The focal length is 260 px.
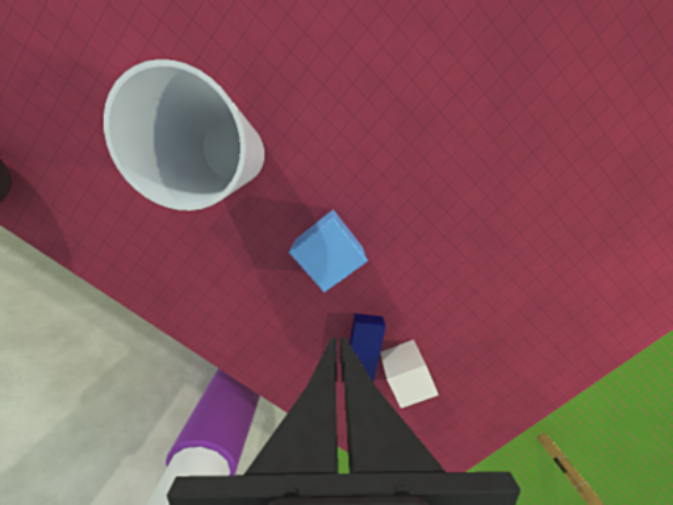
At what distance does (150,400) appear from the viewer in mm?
518

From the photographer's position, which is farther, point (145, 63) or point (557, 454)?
point (557, 454)

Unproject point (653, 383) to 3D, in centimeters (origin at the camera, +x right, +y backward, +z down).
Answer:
(158.5, -130.7, 65.3)

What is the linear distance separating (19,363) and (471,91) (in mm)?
738

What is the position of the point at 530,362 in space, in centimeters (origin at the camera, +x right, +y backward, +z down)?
(23.6, -31.8, 13.3)

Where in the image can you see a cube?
(327, 251)

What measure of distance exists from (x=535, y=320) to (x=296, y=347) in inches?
10.96

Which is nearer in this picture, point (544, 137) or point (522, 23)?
point (522, 23)

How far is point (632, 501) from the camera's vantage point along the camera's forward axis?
1571 mm

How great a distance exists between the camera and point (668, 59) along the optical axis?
22.6cm

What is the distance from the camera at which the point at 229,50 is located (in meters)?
0.220

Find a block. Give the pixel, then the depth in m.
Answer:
(367,339), 0.283 m

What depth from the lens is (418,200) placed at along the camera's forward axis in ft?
0.849

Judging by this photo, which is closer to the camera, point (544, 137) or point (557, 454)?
point (544, 137)

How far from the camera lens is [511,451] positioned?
4.707ft

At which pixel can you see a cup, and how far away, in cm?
(179,136), 20.6 cm

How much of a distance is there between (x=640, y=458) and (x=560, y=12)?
2382 millimetres

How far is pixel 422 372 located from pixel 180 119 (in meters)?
0.313

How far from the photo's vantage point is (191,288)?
28.4 centimetres

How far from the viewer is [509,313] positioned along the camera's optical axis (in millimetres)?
298
